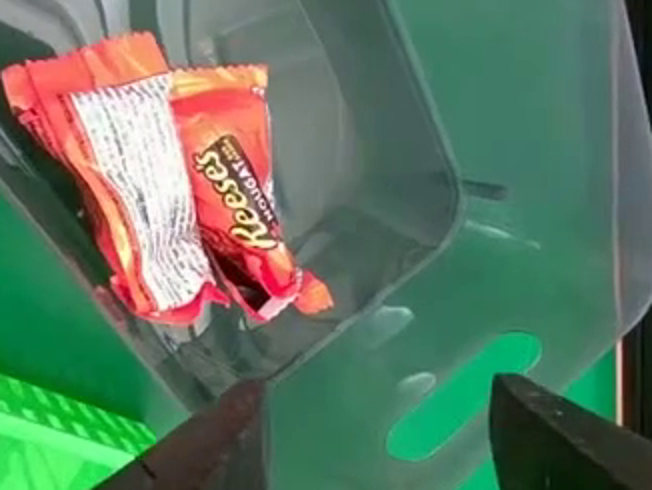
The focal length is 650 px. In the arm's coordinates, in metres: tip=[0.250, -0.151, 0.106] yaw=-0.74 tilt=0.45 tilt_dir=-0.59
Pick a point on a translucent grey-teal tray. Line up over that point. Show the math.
Translucent grey-teal tray: at (517, 169)
Spot straight below the gripper: (210, 289)
Error right in the image ≈ 0.102 m
Error up in the image ≈ 0.031 m
Image right, in the arm's axes = (cos(yaw), sin(yaw)) = (cos(-0.74), sin(-0.74)) = (0.738, -0.674)
Image up, in the arm's axes = (-sin(yaw), cos(yaw)) = (0.674, 0.738)
Move = error right × image right + error up × image up = 0.102 × (0.738, -0.674) + 0.031 × (0.674, 0.738) = (0.096, -0.046) m
Goal = tip + move = (0.250, -0.151) + (0.096, -0.046) = (0.346, -0.197) m
Length of the move = √(0.096² + (-0.046)²) = 0.106 m
Already lined up (within 0.02 m)? 0.106 ≥ 0.02, so no
